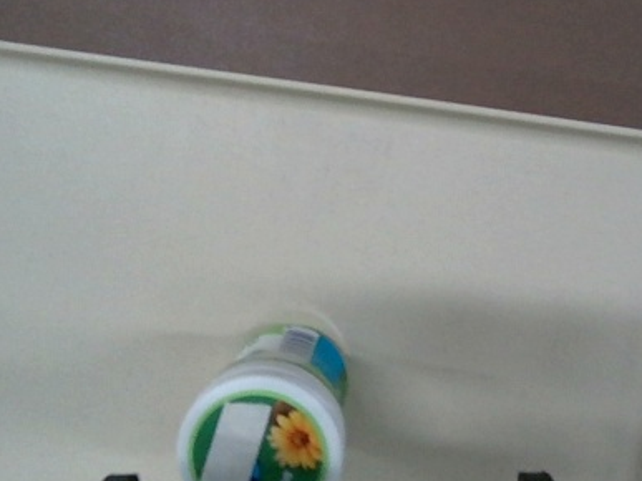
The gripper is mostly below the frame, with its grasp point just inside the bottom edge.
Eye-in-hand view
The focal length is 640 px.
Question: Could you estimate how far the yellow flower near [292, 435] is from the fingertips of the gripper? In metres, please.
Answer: 0.054 metres

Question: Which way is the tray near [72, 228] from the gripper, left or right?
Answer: left

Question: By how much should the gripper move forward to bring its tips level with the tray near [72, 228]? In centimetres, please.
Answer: 13.6 centimetres

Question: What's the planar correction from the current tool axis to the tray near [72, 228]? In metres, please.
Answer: 0.125 metres to the left, 0.050 metres up

